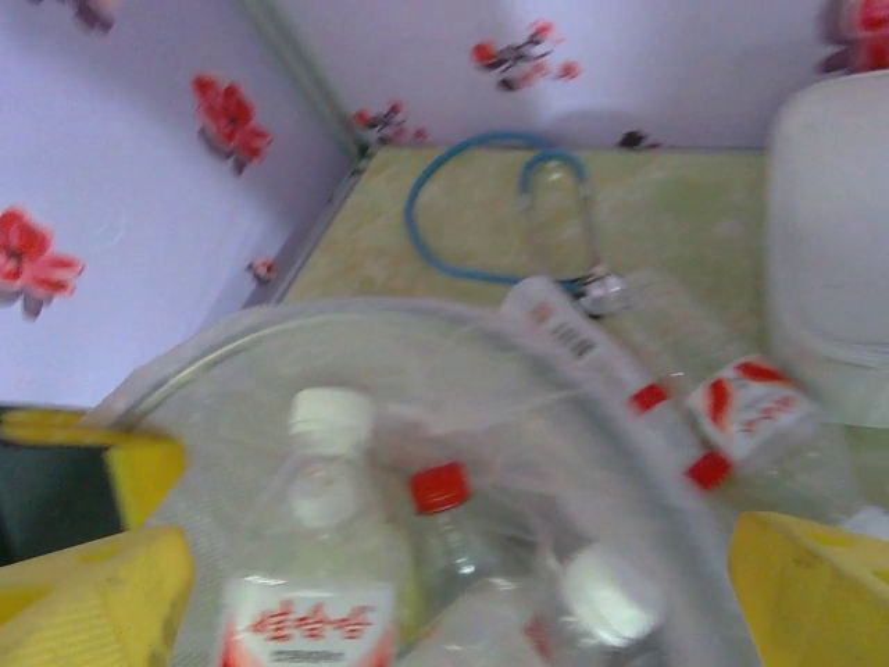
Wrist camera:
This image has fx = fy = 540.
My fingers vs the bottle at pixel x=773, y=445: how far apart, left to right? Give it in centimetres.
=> Close to 19.3 cm right.
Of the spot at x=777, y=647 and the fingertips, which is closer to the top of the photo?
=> The fingertips are closer to the top edge than the spot at x=777, y=647.
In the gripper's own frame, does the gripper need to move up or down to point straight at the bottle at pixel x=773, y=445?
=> The gripper should go down.
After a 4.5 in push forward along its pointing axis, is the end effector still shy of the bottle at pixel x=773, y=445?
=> Yes.
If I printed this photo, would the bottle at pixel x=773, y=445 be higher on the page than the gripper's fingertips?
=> Yes.
